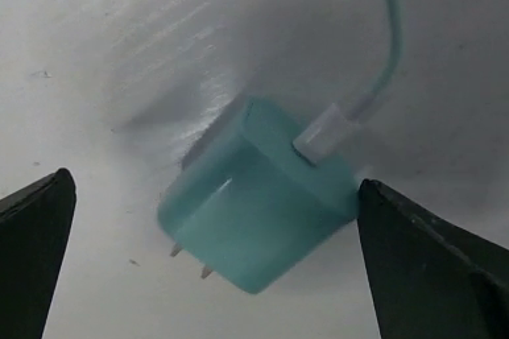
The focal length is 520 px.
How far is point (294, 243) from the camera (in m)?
0.141
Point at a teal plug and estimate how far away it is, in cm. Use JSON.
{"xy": [251, 209], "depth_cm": 13.8}
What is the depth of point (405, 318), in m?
0.108
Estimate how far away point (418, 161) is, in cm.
15.4
